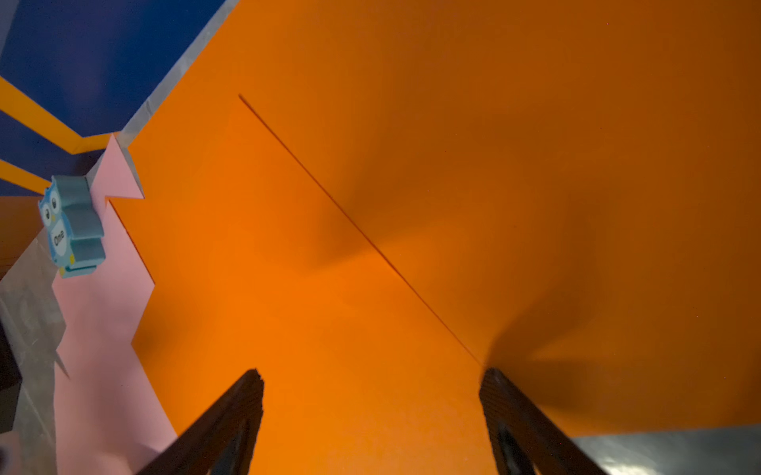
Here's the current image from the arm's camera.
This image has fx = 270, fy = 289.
- If you want to line up with the pink paper at (115,429), is it a left or a right move? Answer in JSON.
- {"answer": "left"}
- Where does the pink paper at (115,429) lie vertically with respect to the gripper's line of approach, according to the wrist camera, in mm? Answer in JSON. Count down as positive.
- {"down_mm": 183}
- If the gripper moves 180 mm in the direction it points, is it still short of the pink paper at (115,429), or not? Answer in JSON.
- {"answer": false}
